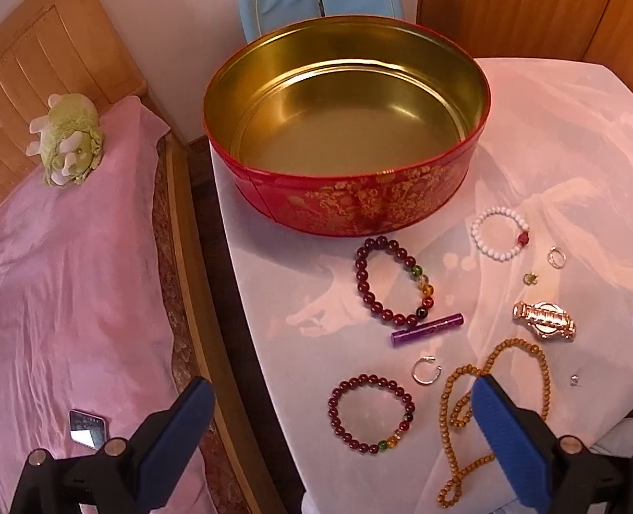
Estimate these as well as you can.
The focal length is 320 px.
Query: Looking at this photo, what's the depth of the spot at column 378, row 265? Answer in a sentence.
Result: I'd estimate 267 mm.
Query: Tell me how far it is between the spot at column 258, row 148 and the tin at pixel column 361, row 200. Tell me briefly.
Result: Around 162 mm.
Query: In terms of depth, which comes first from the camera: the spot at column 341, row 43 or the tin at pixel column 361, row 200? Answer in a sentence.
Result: That would be the tin at pixel column 361, row 200.
